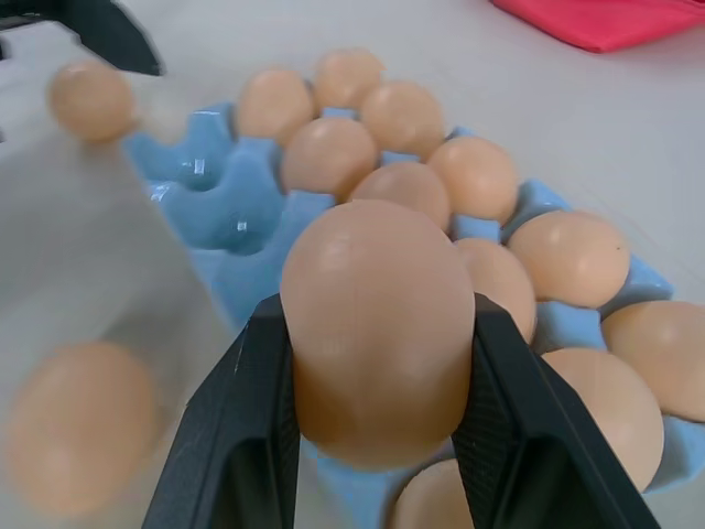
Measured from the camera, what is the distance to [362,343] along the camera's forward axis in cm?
6.8

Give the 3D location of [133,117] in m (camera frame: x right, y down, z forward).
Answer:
(-0.137, -0.094, 0.277)

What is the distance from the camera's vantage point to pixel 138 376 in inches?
5.39

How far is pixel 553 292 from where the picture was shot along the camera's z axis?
0.166m

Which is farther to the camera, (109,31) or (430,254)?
(109,31)

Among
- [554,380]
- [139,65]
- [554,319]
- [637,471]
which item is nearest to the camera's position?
[554,380]

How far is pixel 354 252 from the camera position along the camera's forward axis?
0.236ft

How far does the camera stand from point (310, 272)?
0.073 metres

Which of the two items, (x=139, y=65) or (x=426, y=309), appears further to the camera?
(x=139, y=65)

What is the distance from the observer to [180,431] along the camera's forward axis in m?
0.060

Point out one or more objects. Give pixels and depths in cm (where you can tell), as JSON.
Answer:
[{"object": "gripped egg", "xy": [377, 321], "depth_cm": 6.8}, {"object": "egg carton", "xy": [221, 237], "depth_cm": 19.1}, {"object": "red pouch", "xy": [618, 21]}]

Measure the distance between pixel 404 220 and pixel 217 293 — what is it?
0.093 meters

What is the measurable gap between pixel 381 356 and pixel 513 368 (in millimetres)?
20

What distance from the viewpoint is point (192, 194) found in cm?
18.8

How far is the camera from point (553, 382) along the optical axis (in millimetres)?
64

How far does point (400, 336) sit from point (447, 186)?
5.21 inches

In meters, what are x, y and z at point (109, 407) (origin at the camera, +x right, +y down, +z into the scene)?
(-0.072, 0.043, 0.130)
